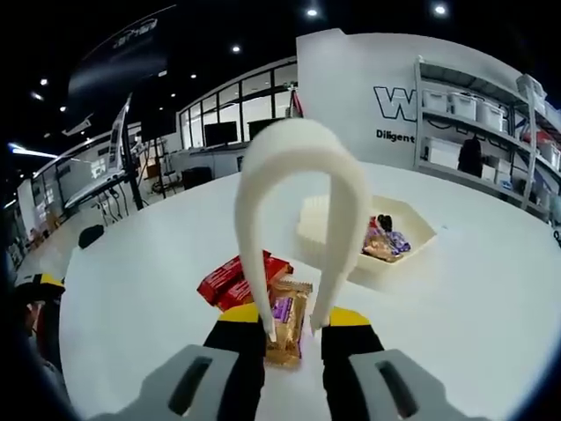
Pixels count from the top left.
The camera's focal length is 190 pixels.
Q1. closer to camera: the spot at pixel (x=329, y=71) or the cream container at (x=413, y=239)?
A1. The cream container at (x=413, y=239).

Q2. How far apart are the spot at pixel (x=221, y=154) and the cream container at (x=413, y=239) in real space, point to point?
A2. 2201 millimeters.

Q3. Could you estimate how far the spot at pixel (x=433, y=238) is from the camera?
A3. 177 millimeters.

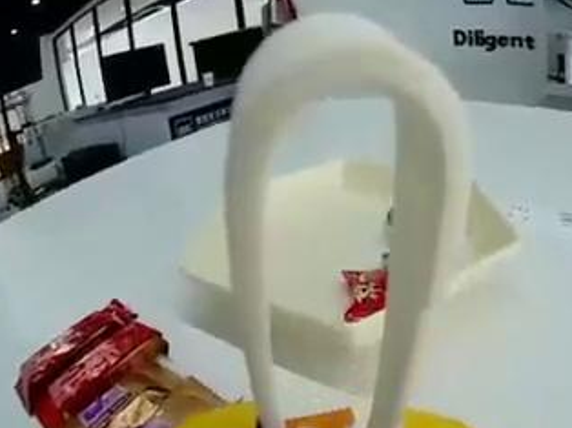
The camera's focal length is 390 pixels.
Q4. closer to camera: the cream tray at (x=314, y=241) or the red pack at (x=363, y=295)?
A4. The red pack.

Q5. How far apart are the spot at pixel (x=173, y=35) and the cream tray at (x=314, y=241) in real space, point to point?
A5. 4389 millimeters.

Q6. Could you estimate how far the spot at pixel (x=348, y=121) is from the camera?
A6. 701 millimeters.

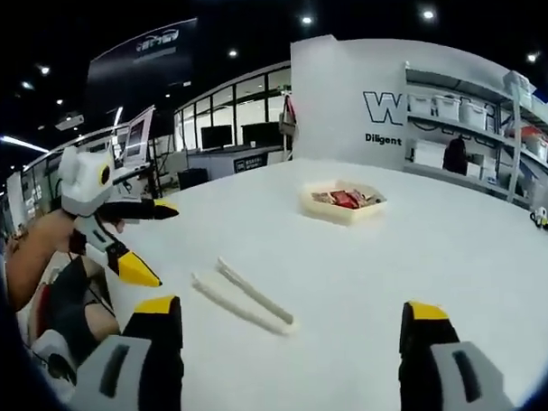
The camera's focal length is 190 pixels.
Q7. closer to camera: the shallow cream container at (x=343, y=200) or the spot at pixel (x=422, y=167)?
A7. The shallow cream container at (x=343, y=200).

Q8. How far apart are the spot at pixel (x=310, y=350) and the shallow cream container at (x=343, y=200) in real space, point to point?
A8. 320 millimeters.

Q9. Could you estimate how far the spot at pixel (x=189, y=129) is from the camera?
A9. 5135 millimeters.

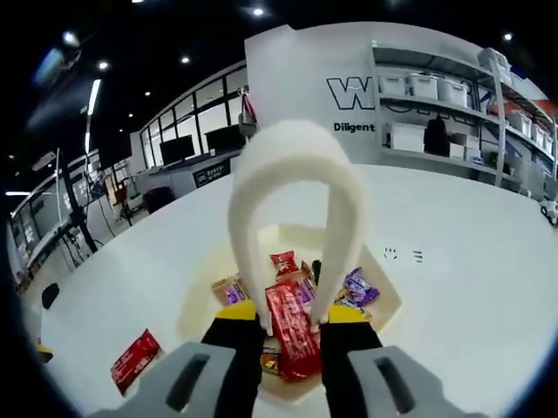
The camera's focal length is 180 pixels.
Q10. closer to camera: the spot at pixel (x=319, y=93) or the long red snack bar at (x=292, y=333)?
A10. The long red snack bar at (x=292, y=333).

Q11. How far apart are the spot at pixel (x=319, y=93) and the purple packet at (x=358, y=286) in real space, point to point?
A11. 2348 millimeters.

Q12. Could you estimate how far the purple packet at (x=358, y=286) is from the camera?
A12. 162 millimeters.

